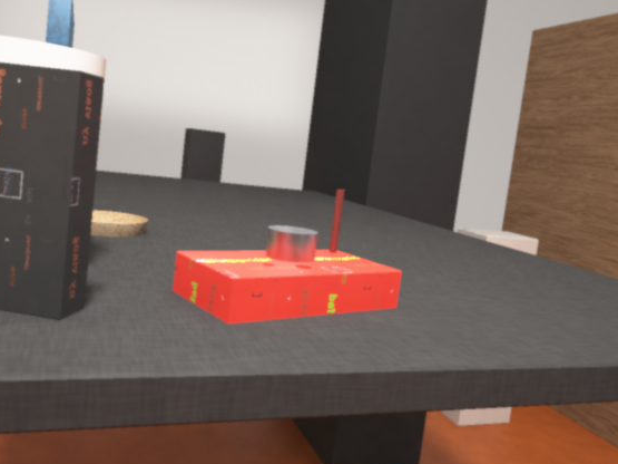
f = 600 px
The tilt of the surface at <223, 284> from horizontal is 90°.
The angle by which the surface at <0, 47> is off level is 90°.
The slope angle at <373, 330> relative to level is 0°.
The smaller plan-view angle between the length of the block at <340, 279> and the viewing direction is 51°.
